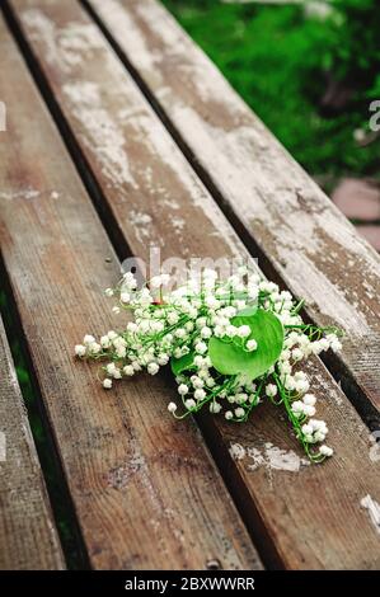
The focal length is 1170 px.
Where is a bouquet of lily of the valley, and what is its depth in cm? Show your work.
Location: (220, 347)
Edge pixels: (106, 291), (306, 377)
Apparent size = sqrt((306 - 106)^2 + (377 - 291)^2) = 218 px
Real size ≈ 15.8 cm
Distance = focal length * real size / apparent size = 1170 * 15.8 / 218 = 84.8 cm
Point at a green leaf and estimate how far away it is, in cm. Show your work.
Location: (244, 358)
Edge pixels: (216, 370), (281, 323)
Apparent size = sqrt((281 - 216)^2 + (370 - 323)^2) = 80 px
Real size ≈ 5.6 cm
Distance = focal length * real size / apparent size = 1170 * 5.6 / 80 = 81.9 cm
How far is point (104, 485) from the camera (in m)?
0.781
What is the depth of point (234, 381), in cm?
82.2
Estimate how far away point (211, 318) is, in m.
0.838
